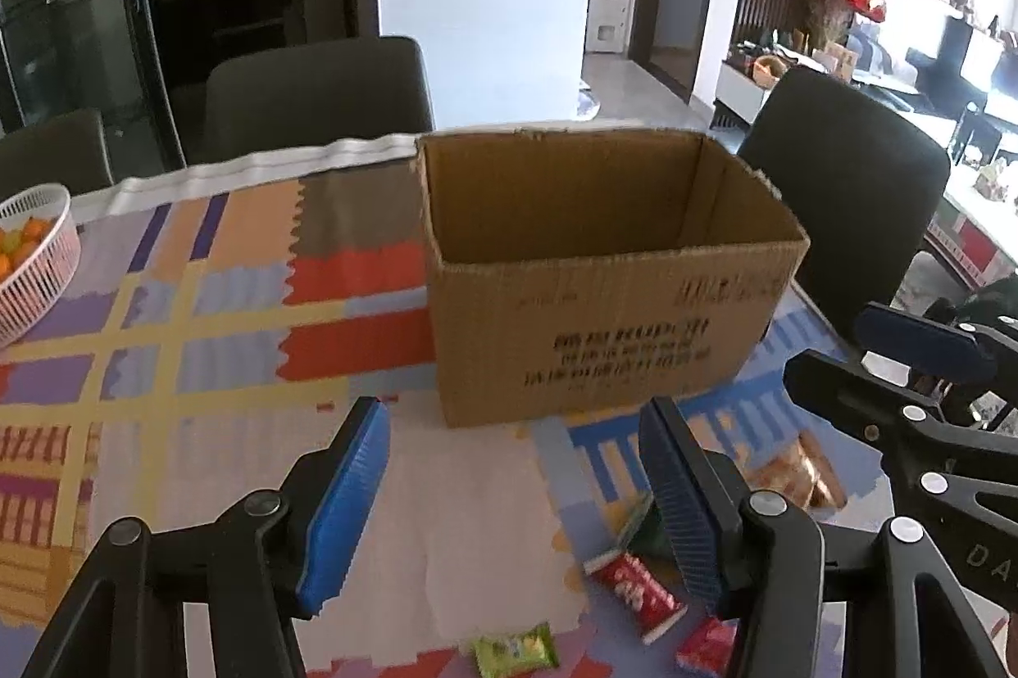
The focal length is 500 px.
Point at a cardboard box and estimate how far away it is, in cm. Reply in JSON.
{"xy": [599, 269], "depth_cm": 25.2}
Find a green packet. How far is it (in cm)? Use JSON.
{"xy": [503, 657], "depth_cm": 21.4}
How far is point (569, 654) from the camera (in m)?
0.225
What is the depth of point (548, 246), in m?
0.423
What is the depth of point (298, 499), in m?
0.078
